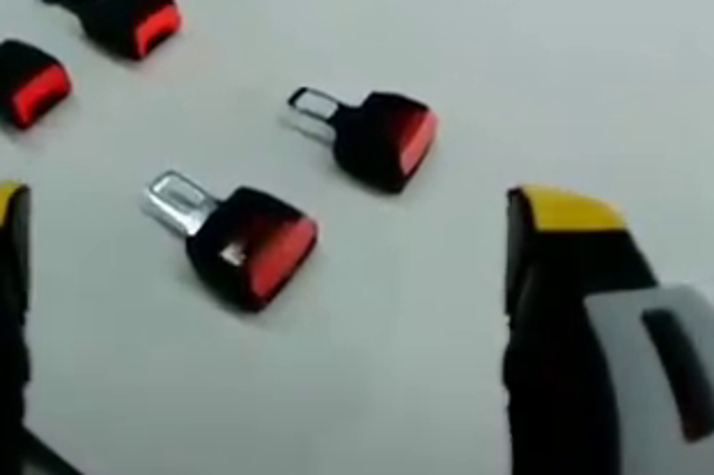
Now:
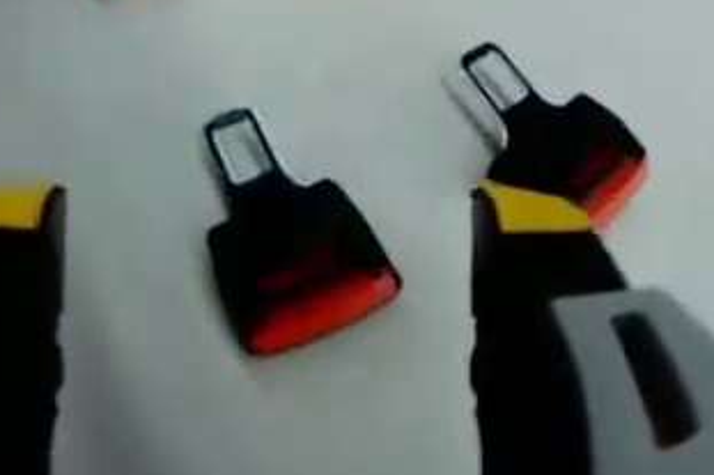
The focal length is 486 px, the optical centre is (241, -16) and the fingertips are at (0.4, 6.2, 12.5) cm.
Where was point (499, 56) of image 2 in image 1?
[311, 92]
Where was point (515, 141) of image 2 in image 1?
[339, 129]
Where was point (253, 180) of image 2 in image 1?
[193, 204]
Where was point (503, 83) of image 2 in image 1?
[320, 106]
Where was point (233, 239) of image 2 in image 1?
[201, 234]
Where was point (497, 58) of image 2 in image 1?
[310, 94]
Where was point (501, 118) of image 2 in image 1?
[328, 124]
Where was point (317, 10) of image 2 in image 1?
[180, 104]
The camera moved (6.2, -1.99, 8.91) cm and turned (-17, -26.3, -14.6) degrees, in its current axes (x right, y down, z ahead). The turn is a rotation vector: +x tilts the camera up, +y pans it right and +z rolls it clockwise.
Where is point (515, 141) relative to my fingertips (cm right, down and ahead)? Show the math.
Match in image 1: (339, 129)
Lens distortion: too large to triangulate
Estimated depth ≈ 14.1 cm
Right of the camera ≈ 9.4 cm
Down from the camera ≈ 5.4 cm
Offset = (right, down, depth) − fingertips = (9.4, 5.4, 14.1) − (0.4, 6.2, 12.5) = (9.0, -0.8, 1.6) cm
Between the fingers? no
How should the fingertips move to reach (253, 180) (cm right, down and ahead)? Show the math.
Match in image 1: (193, 204)
Lens distortion: too large to triangulate
Estimated depth ≈ 15.6 cm
Right of the camera ≈ 0.4 cm
Down from the camera ≈ 6.7 cm
Offset = (right, down, depth) − fingertips = (0.4, 6.7, 15.6) − (0.4, 6.2, 12.5) = (0.0, 0.5, 3.1) cm
Between the fingers? no
